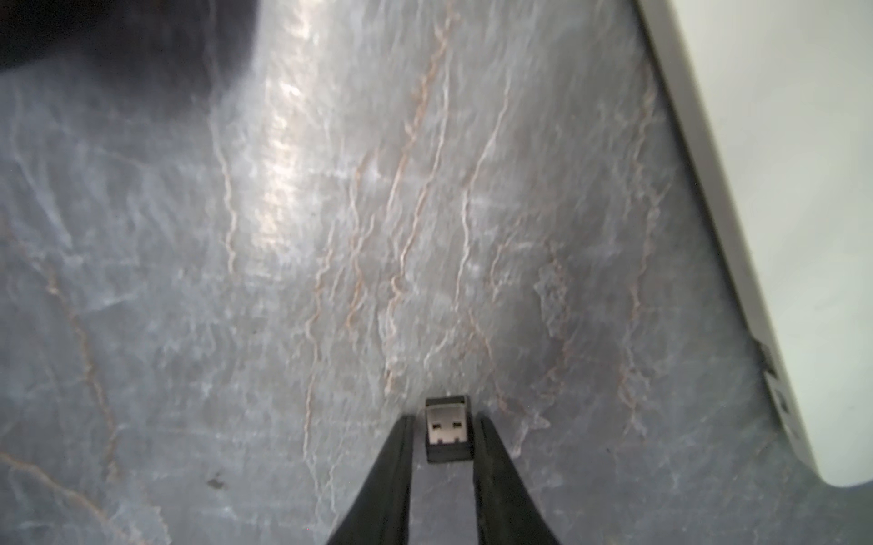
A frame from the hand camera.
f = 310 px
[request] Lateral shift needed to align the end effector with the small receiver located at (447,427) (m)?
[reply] 0.002m right
